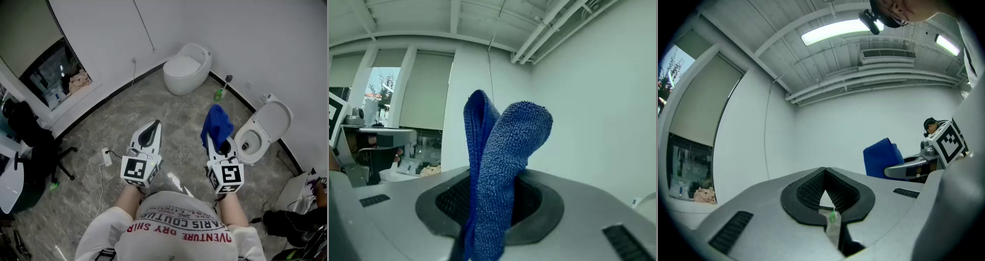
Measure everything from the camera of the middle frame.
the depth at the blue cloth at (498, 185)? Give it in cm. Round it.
7
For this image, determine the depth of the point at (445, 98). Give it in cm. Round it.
166
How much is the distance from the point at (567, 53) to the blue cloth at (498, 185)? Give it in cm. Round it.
199
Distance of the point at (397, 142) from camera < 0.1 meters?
no
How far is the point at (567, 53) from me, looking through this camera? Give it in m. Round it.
1.19
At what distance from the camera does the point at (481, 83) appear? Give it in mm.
1704
